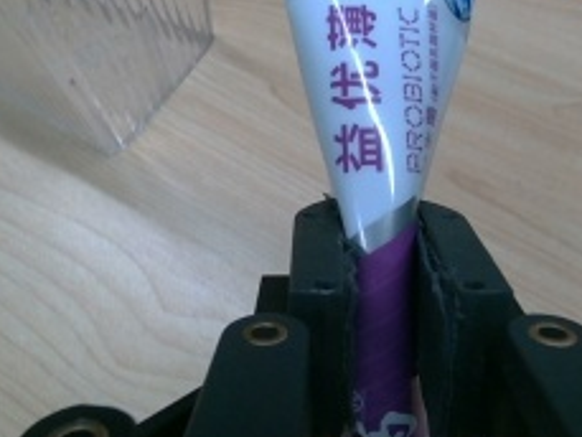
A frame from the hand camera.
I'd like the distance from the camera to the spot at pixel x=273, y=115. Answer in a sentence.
Measured from the camera, the spot at pixel x=273, y=115 is 24.9cm away.

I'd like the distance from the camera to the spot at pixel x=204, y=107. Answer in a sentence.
Measured from the camera, the spot at pixel x=204, y=107 is 25.2cm away.

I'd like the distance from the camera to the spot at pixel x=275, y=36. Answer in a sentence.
Measured from the camera, the spot at pixel x=275, y=36 is 26.8cm away.

